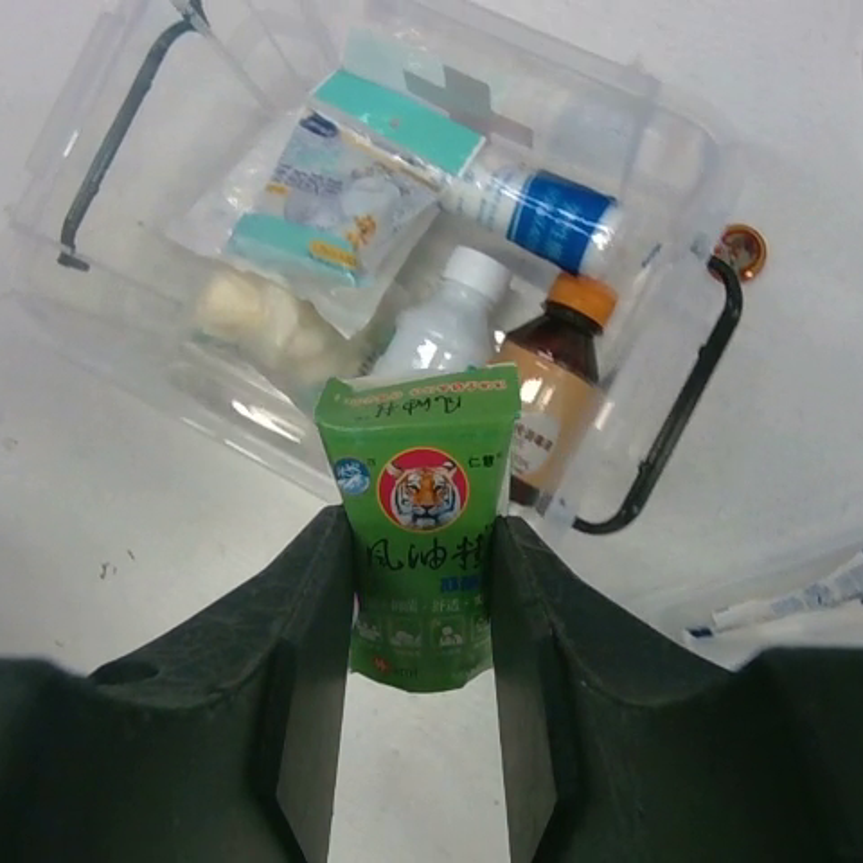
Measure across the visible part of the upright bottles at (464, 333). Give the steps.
Physical size ≈ 4.0 cm
Endpoints: (410, 307), (494, 348)
Apparent size = sqrt((494 - 410)^2 + (348 - 307)^2) = 93 px
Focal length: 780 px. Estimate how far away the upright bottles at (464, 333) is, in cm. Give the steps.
Depth = focal length * physical size / apparent size = 780 * 4.0 / 93 = 33.5 cm
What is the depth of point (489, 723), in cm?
36.1
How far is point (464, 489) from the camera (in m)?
0.13
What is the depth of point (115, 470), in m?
0.39
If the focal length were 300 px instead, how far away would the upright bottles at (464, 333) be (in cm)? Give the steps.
Depth = focal length * physical size / apparent size = 300 * 4.0 / 93 = 12.9 cm
